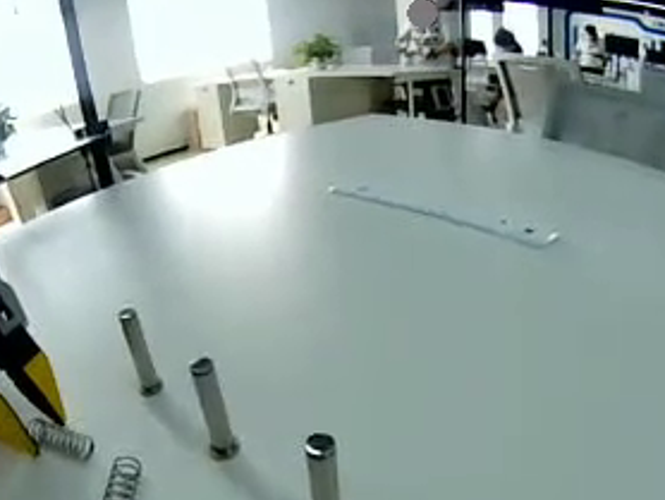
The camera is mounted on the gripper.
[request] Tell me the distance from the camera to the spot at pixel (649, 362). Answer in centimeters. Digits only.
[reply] 30.5
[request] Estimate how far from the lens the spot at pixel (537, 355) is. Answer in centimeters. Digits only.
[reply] 31.7
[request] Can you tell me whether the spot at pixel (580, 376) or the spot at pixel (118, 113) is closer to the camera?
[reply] spot at pixel (580, 376)
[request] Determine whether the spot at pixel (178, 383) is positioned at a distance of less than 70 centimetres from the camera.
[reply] yes
